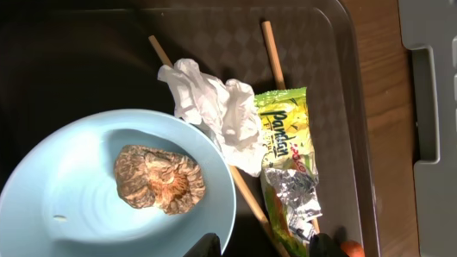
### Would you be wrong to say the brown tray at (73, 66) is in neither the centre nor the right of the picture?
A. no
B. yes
A

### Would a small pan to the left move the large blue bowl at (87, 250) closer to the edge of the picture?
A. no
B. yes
A

